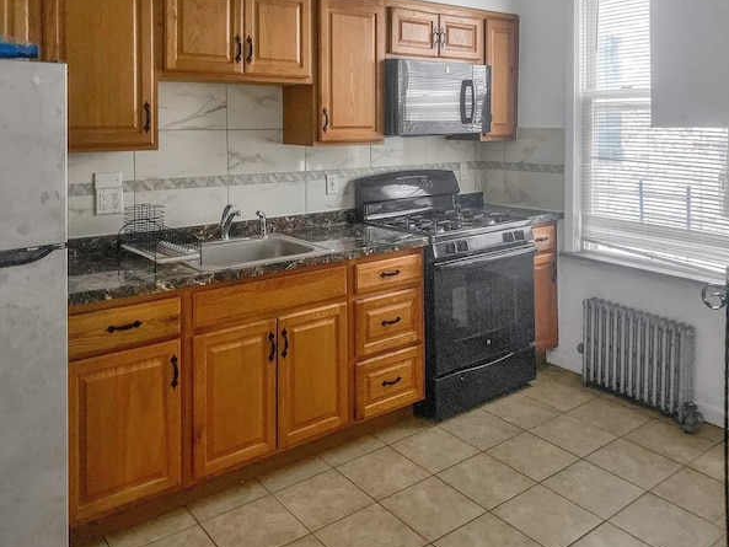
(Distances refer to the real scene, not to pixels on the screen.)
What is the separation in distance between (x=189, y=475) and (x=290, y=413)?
478mm

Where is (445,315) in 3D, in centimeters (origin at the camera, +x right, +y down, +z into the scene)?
(40, 21, 326)

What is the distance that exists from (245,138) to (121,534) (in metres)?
1.81

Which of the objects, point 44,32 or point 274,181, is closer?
point 44,32

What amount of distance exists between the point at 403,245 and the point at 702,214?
1.49 metres

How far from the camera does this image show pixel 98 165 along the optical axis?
9.10ft

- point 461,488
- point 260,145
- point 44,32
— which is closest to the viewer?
point 44,32

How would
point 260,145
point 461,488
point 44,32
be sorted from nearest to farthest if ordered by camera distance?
1. point 44,32
2. point 461,488
3. point 260,145

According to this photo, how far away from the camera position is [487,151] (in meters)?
4.27

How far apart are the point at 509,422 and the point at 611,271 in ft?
3.43

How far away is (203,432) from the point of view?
8.35ft

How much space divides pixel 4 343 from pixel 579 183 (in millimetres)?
3059

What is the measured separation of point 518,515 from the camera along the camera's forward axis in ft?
8.28

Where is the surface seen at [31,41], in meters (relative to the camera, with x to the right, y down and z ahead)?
(-1.14, -0.79, 2.27)

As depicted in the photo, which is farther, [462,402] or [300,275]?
[462,402]

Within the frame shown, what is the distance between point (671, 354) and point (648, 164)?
0.98 metres

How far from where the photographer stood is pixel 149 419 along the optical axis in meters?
2.40

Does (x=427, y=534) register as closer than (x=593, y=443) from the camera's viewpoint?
Yes

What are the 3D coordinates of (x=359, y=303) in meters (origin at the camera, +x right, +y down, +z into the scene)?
(-0.02, 0.13, 2.99)

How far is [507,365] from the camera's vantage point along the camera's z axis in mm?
3588

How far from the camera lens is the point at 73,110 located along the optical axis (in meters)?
2.38

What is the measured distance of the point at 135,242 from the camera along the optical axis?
286 centimetres

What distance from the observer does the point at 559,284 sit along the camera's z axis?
3971 mm
